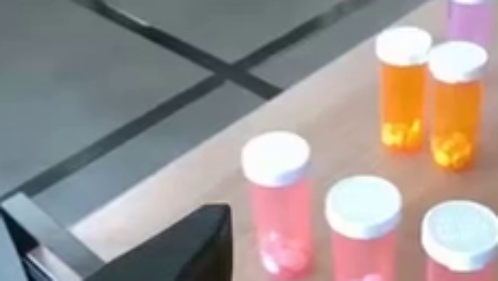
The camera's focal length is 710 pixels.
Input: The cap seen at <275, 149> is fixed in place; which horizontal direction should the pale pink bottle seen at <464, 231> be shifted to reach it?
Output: Left.
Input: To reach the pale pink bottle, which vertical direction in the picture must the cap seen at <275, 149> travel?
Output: Down.
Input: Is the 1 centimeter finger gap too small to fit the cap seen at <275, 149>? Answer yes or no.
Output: Yes.
